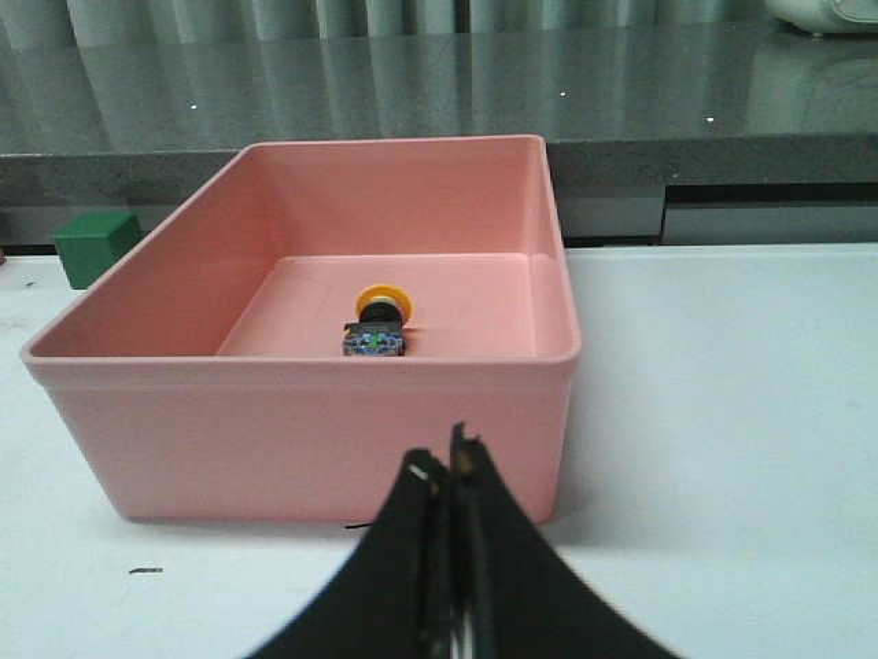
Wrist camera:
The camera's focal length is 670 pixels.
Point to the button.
(377, 323)
